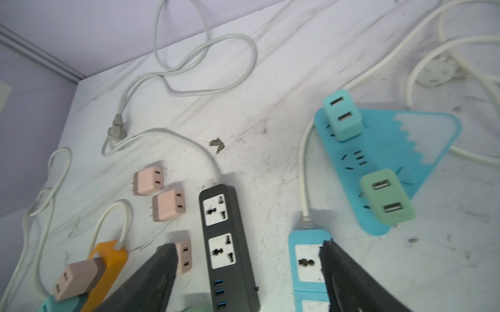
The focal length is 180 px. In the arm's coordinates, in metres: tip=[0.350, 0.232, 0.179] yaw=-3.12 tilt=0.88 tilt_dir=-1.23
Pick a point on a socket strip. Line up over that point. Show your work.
Socket strip: at (233, 287)
Spot straight below the gripper: (287, 232)
Error right in the image ≈ -0.065 m
Error up in the image ≈ -0.057 m
Image right, in the arm's axes = (cos(yaw), sin(yaw)) = (cos(-3.12), sin(-3.12)) = (-1.000, -0.022)
Image up, in the arm's axes = (-sin(yaw), cos(yaw)) = (0.022, -1.000)
Move = error right · image right + error up · image up = -0.065 · (-1.000, -0.022) + (-0.057) · (0.022, -1.000) = (0.064, 0.058) m
New position = tip + move = (0.350, 0.232) + (0.064, 0.058) = (0.414, 0.290) m
Distance to move = √(0.064² + 0.058²) = 0.086 m
Lined up already (within 0.02 m)? 0.086 ≥ 0.02, so no
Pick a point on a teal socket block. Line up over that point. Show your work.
Teal socket block: at (341, 109)
Spot straight below the gripper: (287, 232)
Error right in the image ≈ 0.074 m
Error up in the image ≈ 0.113 m
Image right, in the arm's axes = (cos(yaw), sin(yaw)) = (cos(-3.12), sin(-3.12)) = (-1.000, -0.022)
Image up, in the arm's axes = (-sin(yaw), cos(yaw)) = (0.022, -1.000)
Move = error right · image right + error up · image up = 0.074 · (-1.000, -0.022) + 0.113 · (0.022, -1.000) = (-0.072, -0.115) m
New position = tip + move = (0.350, 0.232) + (-0.072, -0.115) = (0.278, 0.117) m
Distance to move = √((-0.072)² + (-0.115)²) = 0.136 m
Lined up already (within 0.02 m)? 0.136 ≥ 0.02, so no
